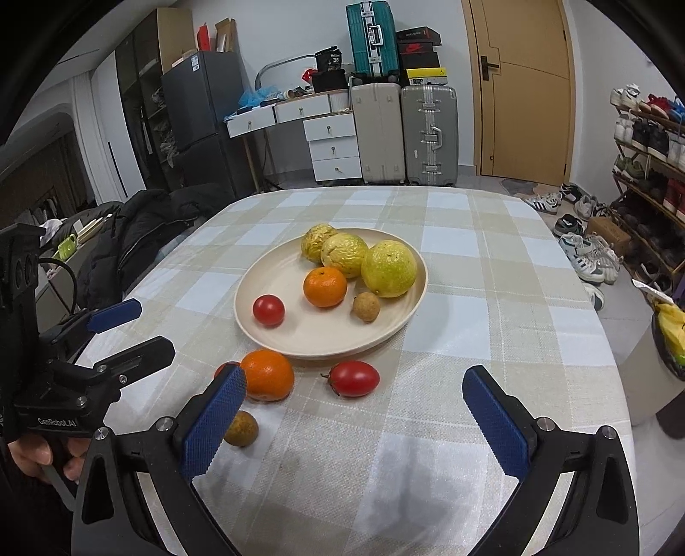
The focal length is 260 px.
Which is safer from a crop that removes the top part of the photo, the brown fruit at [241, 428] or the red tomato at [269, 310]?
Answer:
the brown fruit
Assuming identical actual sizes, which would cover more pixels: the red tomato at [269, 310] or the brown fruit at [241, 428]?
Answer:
the brown fruit
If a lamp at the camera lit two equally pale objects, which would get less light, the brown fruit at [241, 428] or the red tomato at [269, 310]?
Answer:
the red tomato
